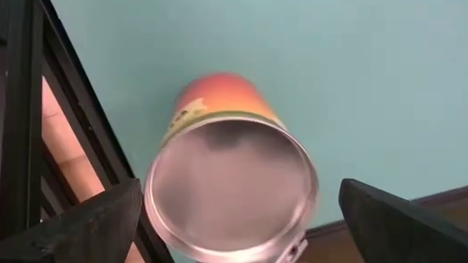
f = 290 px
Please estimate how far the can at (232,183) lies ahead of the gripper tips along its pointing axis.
0.9 cm
